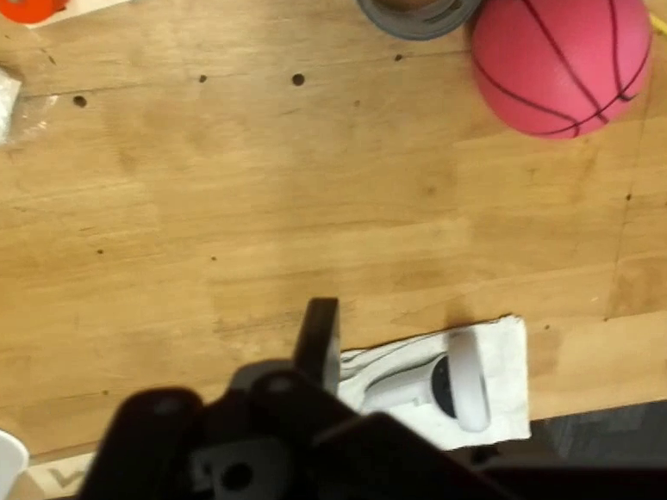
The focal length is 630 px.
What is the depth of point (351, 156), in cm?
52.3
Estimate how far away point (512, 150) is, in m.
0.54
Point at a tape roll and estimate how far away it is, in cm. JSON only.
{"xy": [420, 24], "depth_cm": 43.4}
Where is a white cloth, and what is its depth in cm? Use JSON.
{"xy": [386, 360], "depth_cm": 64.6}
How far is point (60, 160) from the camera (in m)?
0.48
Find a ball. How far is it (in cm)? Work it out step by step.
Pixel: (563, 34)
Edge pixels: (472, 48), (649, 48)
Size in pixels = 649 - 472 = 177 px
True size ≈ 11.1 cm
Depth = focal length × true size / size in pixels = 630 × 11.1 / 177 = 39.5 cm
